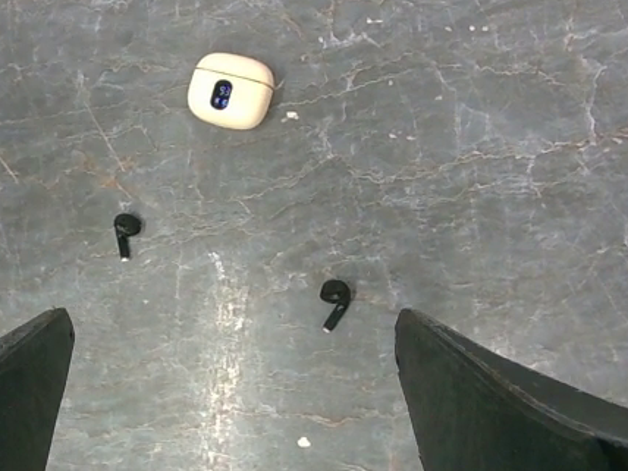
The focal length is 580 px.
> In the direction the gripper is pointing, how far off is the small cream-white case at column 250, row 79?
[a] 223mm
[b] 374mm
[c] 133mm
[a]
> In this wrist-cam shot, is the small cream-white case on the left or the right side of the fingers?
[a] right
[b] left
[a]
